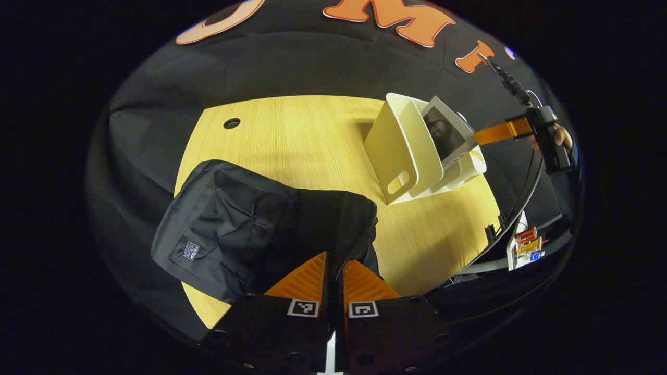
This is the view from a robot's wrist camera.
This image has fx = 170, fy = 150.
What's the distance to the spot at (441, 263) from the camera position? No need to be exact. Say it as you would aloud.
Thirty-six centimetres.
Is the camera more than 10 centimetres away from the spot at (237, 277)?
Yes.
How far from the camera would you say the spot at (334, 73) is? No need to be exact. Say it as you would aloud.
Forty-four centimetres.
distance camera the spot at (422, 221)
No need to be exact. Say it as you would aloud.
Forty-one centimetres.
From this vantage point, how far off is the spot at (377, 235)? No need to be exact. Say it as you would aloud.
Thirty-six centimetres.
